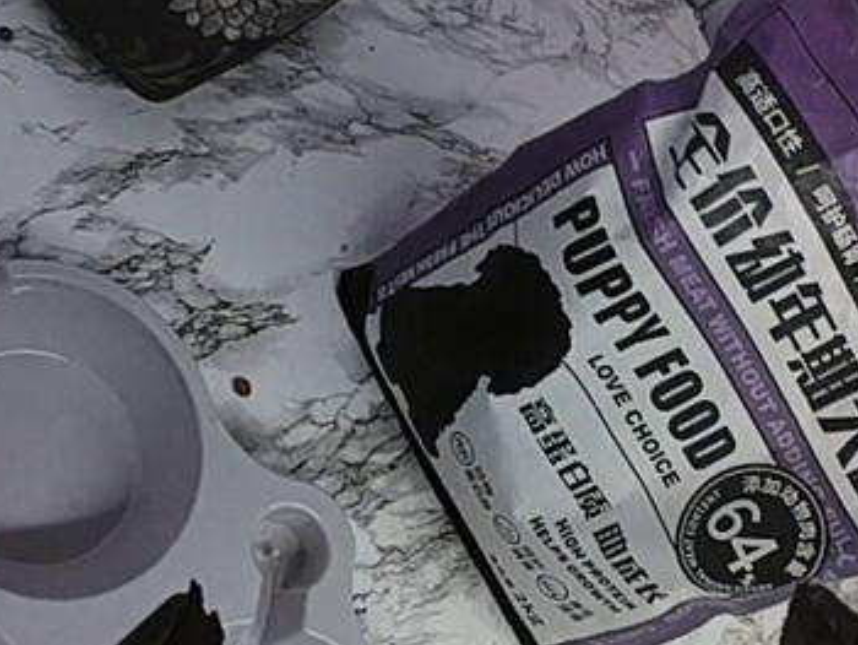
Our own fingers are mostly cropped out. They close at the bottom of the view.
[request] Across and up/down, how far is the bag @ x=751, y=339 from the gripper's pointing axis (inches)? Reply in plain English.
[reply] The sideways and vertical offset from the gripper's axis to the bag @ x=751, y=339 is 4.1in right and 3.7in down.
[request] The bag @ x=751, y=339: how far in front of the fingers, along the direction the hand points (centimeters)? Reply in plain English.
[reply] Ignoring sideways offset, the bag @ x=751, y=339 is ahead of the fingertips along the gripper's pointing direction by 20.6cm.
